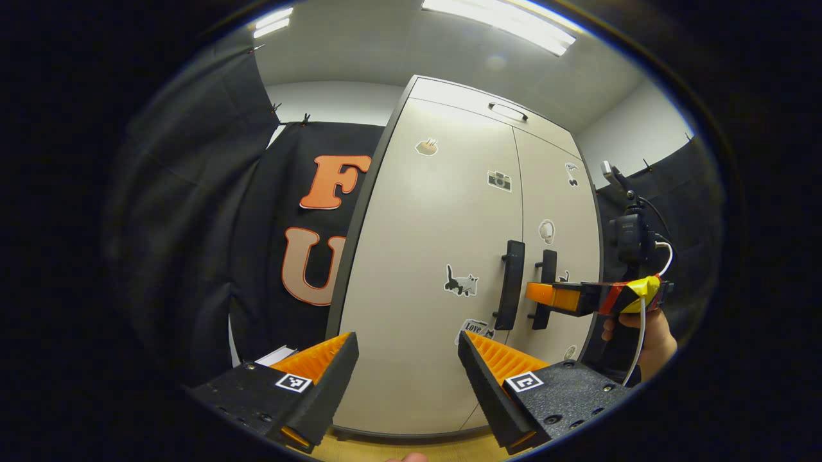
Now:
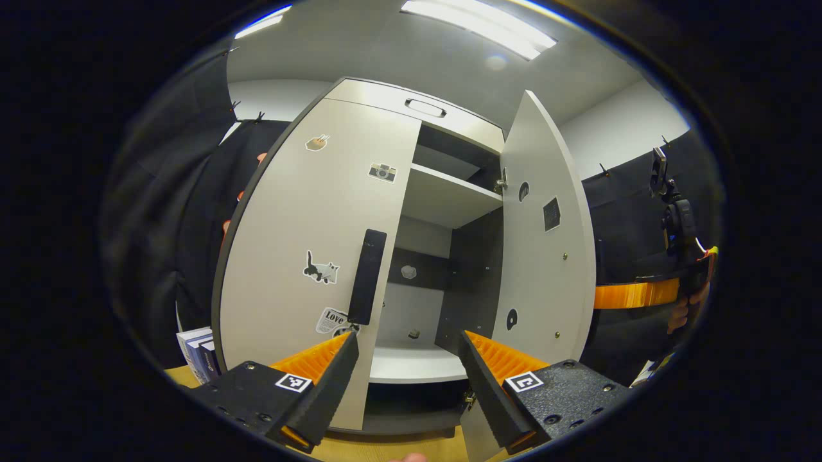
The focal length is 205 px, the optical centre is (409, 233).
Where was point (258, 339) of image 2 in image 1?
[386, 362]
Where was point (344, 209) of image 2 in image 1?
[476, 219]
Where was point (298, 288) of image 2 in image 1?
[435, 302]
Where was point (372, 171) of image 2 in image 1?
[491, 179]
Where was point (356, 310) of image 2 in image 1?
[503, 320]
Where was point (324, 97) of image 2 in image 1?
[410, 97]
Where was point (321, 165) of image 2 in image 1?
[441, 172]
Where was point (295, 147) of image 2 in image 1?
[404, 152]
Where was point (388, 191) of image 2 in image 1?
[509, 201]
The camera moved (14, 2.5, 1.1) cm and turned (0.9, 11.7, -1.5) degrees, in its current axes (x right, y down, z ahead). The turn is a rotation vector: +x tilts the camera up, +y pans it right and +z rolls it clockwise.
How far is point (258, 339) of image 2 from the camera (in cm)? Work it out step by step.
In image 1: (386, 362)
Lens distortion: too large to triangulate
Depth: about 20.3 cm
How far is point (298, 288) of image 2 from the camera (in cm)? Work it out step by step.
In image 1: (435, 302)
Lens distortion: too large to triangulate
Depth: about 25.2 cm
